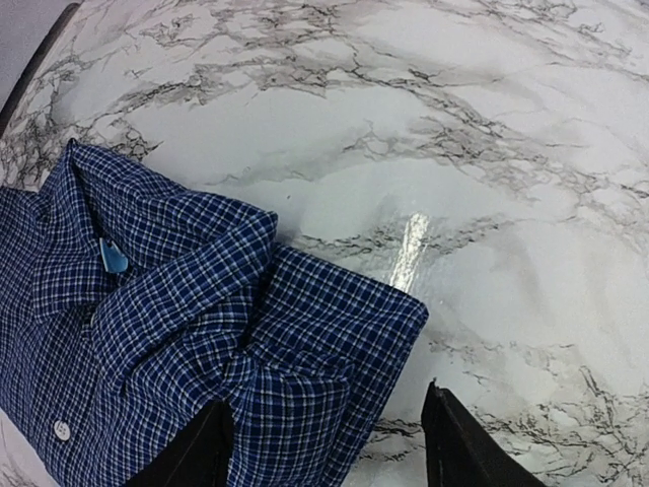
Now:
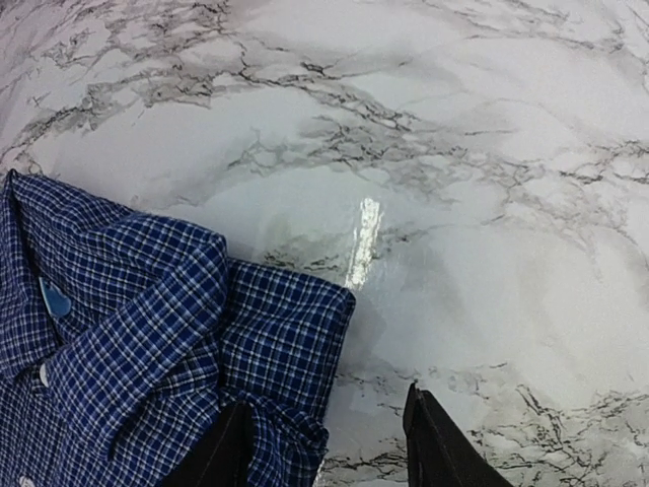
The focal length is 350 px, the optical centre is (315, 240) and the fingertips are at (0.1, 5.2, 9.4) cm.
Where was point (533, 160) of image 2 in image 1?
[600, 173]
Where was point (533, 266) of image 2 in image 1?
[598, 262]
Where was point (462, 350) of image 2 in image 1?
[537, 329]
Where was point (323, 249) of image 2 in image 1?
[428, 229]
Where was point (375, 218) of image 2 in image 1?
[472, 207]
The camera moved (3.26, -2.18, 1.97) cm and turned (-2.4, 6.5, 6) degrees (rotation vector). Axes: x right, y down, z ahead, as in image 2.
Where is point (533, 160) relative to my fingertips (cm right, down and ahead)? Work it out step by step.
Match in image 1: (600, 173)
Lens distortion: too large to triangulate
Depth by eye ≈ 15.1 cm
Right of the camera ≈ 11.1 cm
Down from the camera ≈ -4.1 cm
Offset = (right, down, depth) − fingertips = (11.1, -4.1, 15.1) − (0.1, 5.2, 9.4) = (11.0, -9.3, 5.7) cm
Would closing now pinch that exact spot? no
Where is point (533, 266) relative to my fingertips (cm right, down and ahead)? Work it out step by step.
Match in image 1: (598, 262)
Lens distortion: too large to triangulate
Depth by eye ≈ 14.2 cm
Right of the camera ≈ 10.2 cm
Down from the camera ≈ 1.2 cm
Offset = (right, down, depth) − fingertips = (10.2, 1.2, 14.2) − (0.1, 5.2, 9.4) = (10.1, -4.0, 4.8) cm
Would closing now pinch that exact spot? no
